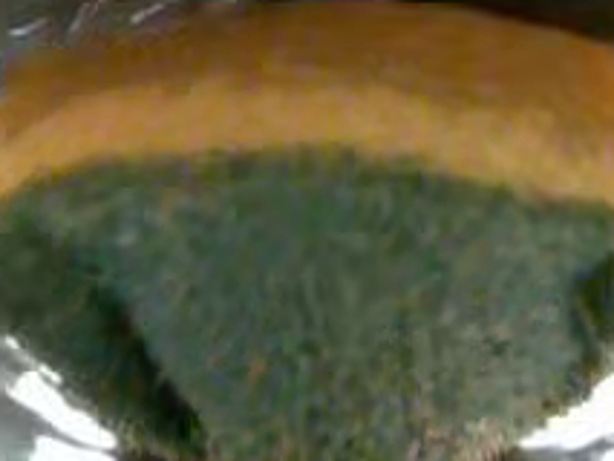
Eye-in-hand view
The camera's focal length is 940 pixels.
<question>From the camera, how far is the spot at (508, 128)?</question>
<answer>Depth: 0.073 metres.</answer>
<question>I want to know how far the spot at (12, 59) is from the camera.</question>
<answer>0.081 metres.</answer>
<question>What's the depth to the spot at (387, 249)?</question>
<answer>Close to 0.073 metres.</answer>
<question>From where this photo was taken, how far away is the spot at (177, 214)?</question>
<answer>About 0.073 metres from the camera.</answer>
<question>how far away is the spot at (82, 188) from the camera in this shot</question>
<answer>0.073 metres.</answer>
